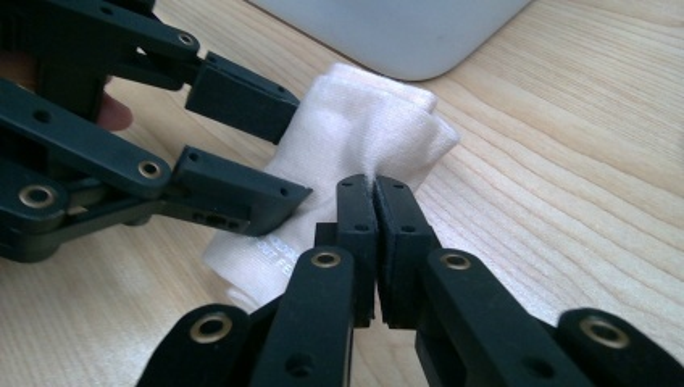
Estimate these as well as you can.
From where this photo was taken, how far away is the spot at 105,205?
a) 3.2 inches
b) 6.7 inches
a)
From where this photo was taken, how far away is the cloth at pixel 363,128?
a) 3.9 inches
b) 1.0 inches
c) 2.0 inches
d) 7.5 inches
a)
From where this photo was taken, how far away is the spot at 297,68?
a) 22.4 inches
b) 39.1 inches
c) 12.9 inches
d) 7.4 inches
d)
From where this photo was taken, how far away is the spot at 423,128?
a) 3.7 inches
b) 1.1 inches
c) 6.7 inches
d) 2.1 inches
a)
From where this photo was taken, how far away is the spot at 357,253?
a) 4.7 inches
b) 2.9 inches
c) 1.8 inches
b)
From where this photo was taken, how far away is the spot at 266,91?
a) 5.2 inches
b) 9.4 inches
a)
